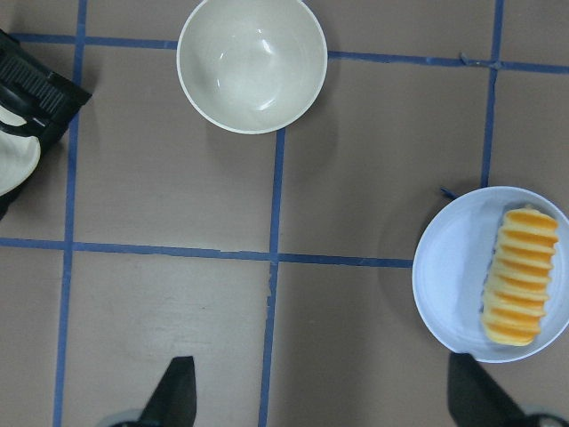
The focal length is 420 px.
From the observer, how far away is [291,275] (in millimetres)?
483

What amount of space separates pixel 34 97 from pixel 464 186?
1.601 ft

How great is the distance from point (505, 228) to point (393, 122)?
0.17 meters

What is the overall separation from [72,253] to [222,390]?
0.769ft

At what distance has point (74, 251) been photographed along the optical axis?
0.48 m

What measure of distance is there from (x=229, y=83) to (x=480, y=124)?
0.29 m

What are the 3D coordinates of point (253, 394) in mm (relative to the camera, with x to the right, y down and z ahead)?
(-45, 214, 488)

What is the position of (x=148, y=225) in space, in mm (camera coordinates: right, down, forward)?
(-164, 15, 476)

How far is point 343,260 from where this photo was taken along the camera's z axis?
1.590ft

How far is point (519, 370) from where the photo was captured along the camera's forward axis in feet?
1.65

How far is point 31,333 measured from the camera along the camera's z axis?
1.568ft

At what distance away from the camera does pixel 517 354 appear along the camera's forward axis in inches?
19.28

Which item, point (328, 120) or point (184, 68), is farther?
point (328, 120)

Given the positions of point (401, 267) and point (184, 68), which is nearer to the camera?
point (184, 68)

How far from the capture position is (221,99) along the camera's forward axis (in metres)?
0.46

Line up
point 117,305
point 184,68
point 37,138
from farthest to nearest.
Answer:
point 117,305 > point 37,138 > point 184,68

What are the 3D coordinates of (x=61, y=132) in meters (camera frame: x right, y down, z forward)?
(-0.256, -0.088, 0.461)

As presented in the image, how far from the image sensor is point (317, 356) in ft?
1.60

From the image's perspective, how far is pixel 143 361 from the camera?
483 mm

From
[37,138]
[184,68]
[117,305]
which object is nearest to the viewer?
[184,68]

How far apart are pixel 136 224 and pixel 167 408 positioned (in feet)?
1.30

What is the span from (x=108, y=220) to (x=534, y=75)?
516 mm

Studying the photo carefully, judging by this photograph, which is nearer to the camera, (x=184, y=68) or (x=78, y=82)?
(x=184, y=68)
